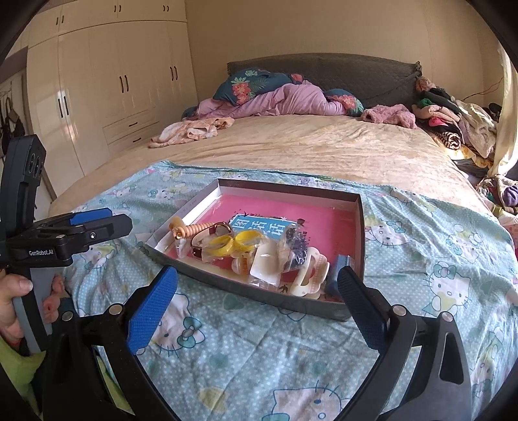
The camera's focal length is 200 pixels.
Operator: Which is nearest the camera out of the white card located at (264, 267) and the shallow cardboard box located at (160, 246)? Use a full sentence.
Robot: The nearer to the camera, of the white card located at (264, 267) and the shallow cardboard box located at (160, 246), is the white card.
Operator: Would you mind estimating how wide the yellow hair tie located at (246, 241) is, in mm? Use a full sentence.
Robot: A grasp on the yellow hair tie located at (246, 241) requires a jaw opening of about 30 mm.
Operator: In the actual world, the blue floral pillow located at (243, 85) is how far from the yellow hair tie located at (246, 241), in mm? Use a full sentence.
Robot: The real-world distance between the blue floral pillow located at (243, 85) and the yellow hair tie located at (246, 241) is approximately 1400 mm.
